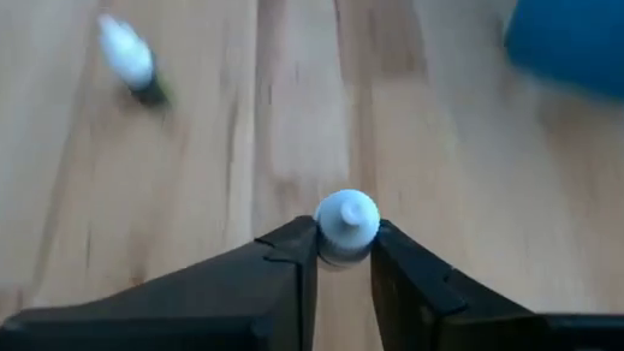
Find the distance between the spot at (x=212, y=108) and the camera. Measure in centimetres. Tell me briefly.
Depth: 19.2 centimetres.
Estimate the distance from the camera to the spot at (x=172, y=106). Measure in centimetres. Tell me briefly.
Approximately 19.4 centimetres.
How far back from the lens is the spot at (x=130, y=90) (centimetres)? Tell me briefly.
Looks like 18.4 centimetres.
Guess how far the spot at (x=361, y=172) is from the lens. Measure in centimetres. Tell me briefly.
Its depth is about 17.2 centimetres.
Please tell me the depth of the spot at (x=162, y=150) as seen from the camera. Measure in centimetres. Tell me briefly.
About 18.4 centimetres from the camera.
